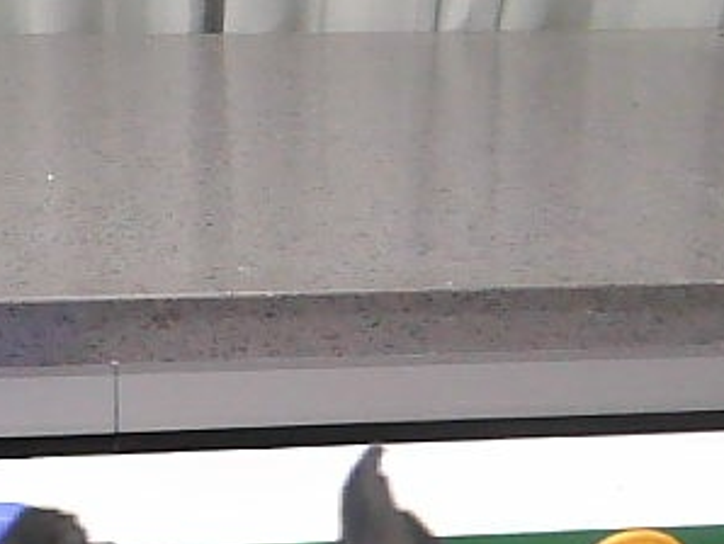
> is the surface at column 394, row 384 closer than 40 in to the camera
yes
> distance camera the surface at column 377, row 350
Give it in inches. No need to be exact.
25
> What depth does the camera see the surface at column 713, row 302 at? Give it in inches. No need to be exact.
26
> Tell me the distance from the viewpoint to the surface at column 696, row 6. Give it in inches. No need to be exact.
49
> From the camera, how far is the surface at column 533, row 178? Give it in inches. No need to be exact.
32
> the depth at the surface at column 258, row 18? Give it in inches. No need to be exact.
46
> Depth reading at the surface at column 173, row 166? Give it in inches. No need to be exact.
32
